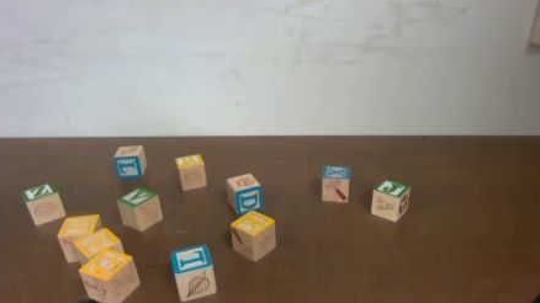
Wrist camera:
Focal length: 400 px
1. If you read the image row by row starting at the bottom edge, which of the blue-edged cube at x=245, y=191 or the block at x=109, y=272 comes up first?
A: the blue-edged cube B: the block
B
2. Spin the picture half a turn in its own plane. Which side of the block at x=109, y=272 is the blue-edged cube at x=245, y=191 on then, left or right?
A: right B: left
B
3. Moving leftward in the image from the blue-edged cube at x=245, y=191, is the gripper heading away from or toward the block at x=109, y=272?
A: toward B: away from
A
